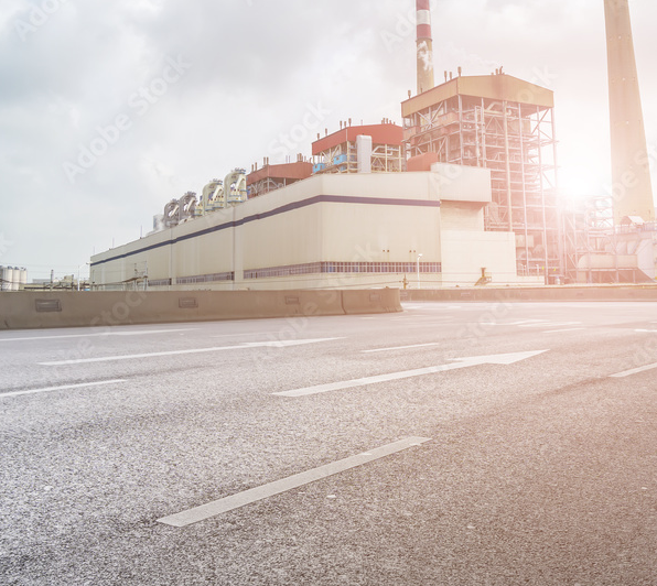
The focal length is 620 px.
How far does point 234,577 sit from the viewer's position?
6.01 ft

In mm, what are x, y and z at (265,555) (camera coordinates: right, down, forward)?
(-196, 830, 1985)

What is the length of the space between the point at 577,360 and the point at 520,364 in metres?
0.74

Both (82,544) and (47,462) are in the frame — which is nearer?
(82,544)

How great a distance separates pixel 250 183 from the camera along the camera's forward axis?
77730 mm

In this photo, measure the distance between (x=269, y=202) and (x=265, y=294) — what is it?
4316cm

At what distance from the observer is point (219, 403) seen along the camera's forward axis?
4.64 meters

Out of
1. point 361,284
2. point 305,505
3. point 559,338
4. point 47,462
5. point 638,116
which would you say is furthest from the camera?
point 638,116

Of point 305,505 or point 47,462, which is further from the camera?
point 47,462

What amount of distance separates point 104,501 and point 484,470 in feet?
5.44

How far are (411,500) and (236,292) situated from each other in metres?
14.7

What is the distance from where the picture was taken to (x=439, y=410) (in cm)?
424

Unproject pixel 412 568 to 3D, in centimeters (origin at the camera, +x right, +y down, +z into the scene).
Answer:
(26, 84, 188)

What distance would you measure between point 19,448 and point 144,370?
9.93ft

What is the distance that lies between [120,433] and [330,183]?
49.3m

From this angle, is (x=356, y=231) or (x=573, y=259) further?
(x=573, y=259)

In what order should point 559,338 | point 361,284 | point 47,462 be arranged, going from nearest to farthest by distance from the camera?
point 47,462, point 559,338, point 361,284

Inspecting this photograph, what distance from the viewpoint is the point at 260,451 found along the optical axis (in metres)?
3.28

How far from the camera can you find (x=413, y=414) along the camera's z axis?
411 centimetres

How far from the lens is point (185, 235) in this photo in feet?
249

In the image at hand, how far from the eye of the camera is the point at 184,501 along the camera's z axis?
252 centimetres

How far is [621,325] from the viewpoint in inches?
467

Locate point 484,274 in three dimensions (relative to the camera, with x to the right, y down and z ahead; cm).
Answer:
(1416, -166, 5527)
